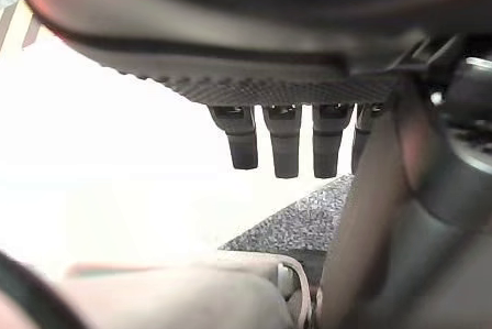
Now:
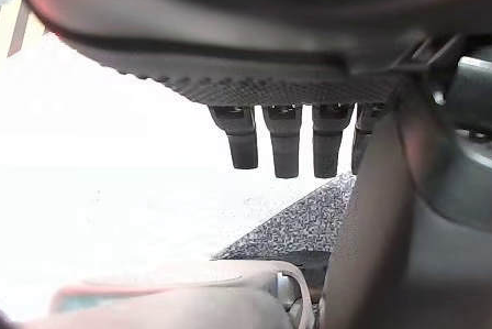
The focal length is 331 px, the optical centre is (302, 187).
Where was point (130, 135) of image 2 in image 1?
[136, 129]
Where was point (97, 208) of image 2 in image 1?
[100, 198]
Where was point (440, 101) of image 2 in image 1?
on the gripper
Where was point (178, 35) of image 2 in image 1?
on the gripper
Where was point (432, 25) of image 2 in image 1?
on the gripper
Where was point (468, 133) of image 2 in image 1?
on the gripper
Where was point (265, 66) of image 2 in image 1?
on the gripper
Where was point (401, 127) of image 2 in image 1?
on the gripper
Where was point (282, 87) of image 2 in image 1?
on the gripper
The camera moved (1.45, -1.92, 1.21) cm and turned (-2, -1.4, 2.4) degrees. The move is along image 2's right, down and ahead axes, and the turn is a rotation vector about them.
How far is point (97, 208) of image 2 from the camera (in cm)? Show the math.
Same point in image 1: (100, 198)
Lens distortion: small
With the camera's turn undone = (100, 198) rotated by (2, 1.4, -2.4) degrees = (112, 195)
Parallax in x = 112 - 97 = 15 px
Pixels from centre = 112 - 302 = -190 px
Depth = (focal length * move right - pixels from centre * move ahead) / parallax = (331 * 1.45 - (-190) * 1.21) / 15 = (479.95 - (-229.9)) / 15 = 709.85 / 15 = 47.3 cm
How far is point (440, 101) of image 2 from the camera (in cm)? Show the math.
Same point in image 1: it moves with the camera, so can't triangulate
Estimated depth ~ 5.2 cm
